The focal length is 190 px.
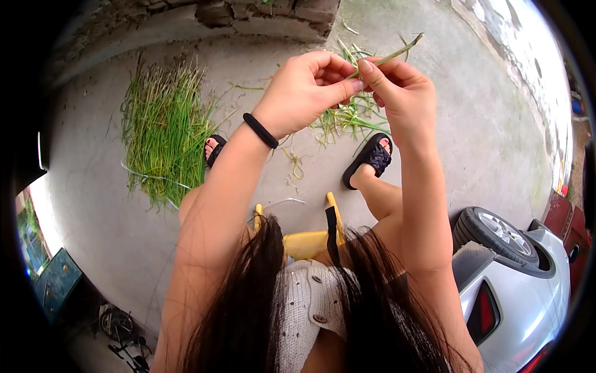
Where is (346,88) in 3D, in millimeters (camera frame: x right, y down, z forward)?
(40, -99, 172)

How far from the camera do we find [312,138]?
67.5 cm

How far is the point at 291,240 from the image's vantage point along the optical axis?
516mm

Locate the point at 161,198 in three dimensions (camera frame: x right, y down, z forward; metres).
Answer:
(-0.693, 0.058, 0.714)

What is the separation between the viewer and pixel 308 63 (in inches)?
6.16

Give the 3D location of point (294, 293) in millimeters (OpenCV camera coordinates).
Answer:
(-17, 142, 223)

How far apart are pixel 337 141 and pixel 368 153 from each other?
12.6 centimetres

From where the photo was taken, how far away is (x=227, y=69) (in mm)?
558

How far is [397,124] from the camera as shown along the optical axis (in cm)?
17.1

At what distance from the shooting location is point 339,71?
18.1 cm

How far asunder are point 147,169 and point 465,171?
1587mm

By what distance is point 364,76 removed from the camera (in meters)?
0.164

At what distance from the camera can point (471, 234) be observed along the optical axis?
61.9 cm

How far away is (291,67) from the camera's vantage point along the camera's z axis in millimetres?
155

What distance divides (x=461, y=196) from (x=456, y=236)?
0.791 feet

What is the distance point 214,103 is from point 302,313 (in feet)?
2.318
